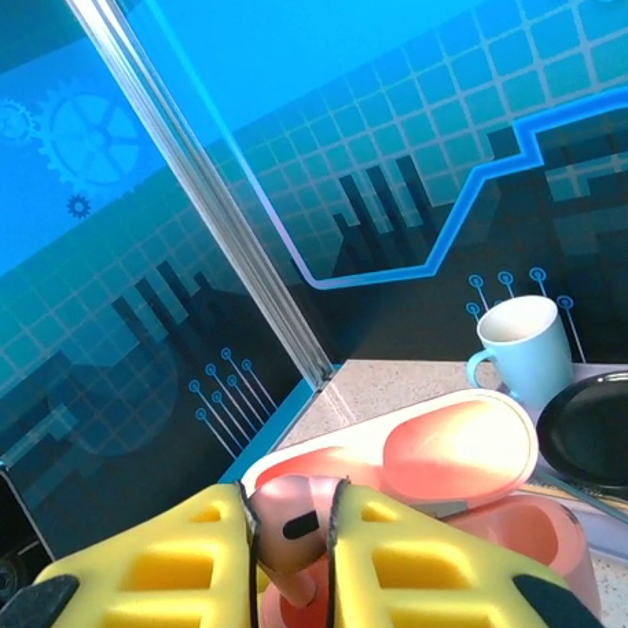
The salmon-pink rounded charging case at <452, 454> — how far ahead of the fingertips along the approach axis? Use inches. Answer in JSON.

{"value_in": 0.7}

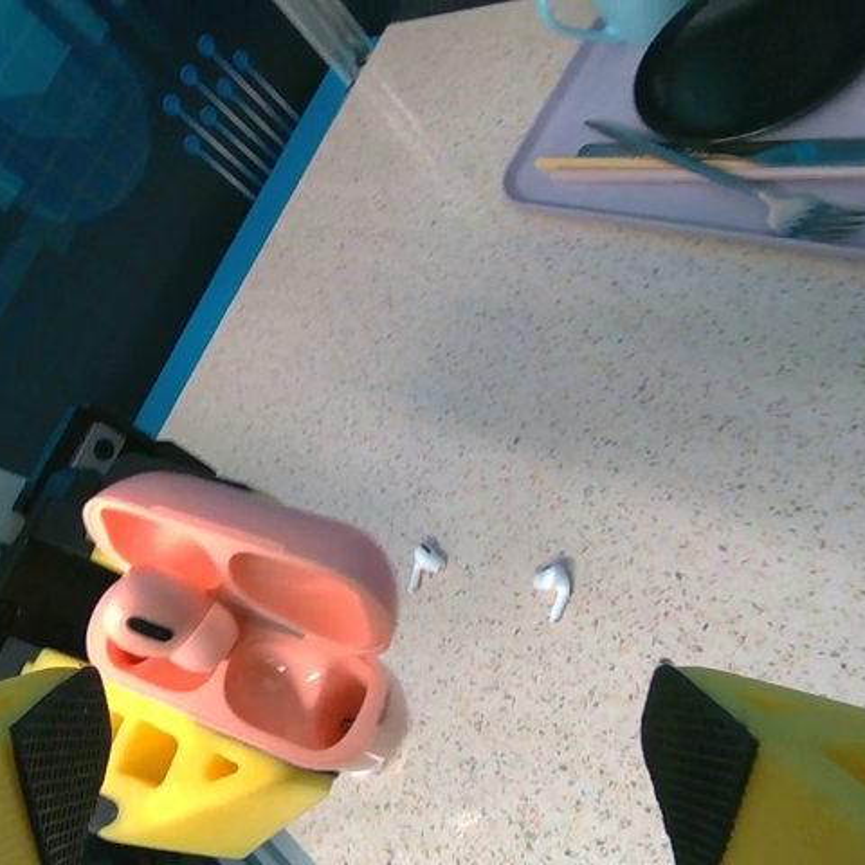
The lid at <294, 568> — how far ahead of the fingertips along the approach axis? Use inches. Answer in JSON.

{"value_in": 0.8}

